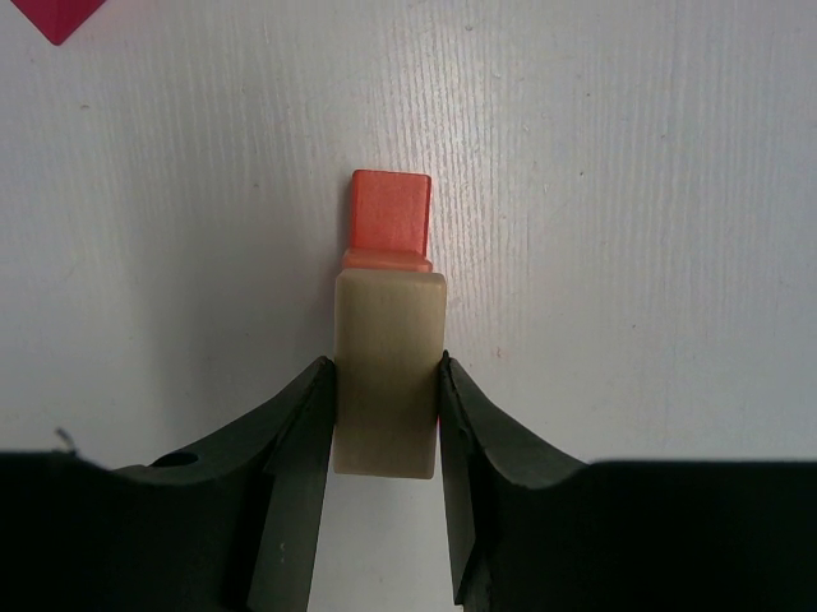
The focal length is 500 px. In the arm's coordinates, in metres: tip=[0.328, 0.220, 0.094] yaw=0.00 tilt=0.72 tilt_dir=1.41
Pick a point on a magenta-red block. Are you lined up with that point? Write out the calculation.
Magenta-red block: at (55, 24)
Going straight down, the gripper lands at: (387, 369)
Gap right in the picture ≈ -0.119 m
Gap up in the picture ≈ 0.117 m
Picture right, in the arm's axes = (cos(yaw), sin(yaw)) = (cos(0.00), sin(0.00)) = (1.000, 0.000)
Picture up, in the arm's axes = (-sin(yaw), cos(yaw)) = (0.000, 1.000)
Move = gap right · picture right + gap up · picture up = -0.119 · (1.000, 0.000) + 0.117 · (0.000, 1.000) = (-0.119, 0.117) m
Target = tip + move = (0.328, 0.220) + (-0.119, 0.117) = (0.209, 0.337) m
Distance to move = √((-0.119)² + 0.117²) = 0.167 m
Lined up (within 0.02 m)? 0.167 ≥ 0.02, so no
